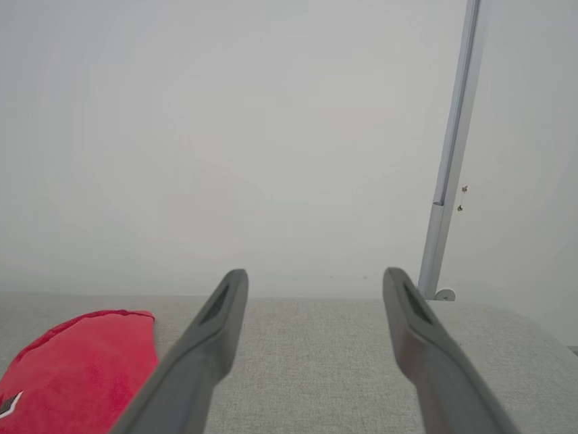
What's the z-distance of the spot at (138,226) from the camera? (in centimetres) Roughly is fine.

59 cm

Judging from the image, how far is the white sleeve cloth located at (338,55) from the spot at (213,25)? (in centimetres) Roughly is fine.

no white sleeve cloth visible

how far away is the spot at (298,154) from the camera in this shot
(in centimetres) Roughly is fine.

56 cm

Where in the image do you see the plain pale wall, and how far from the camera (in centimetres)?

(146,112), 53 cm

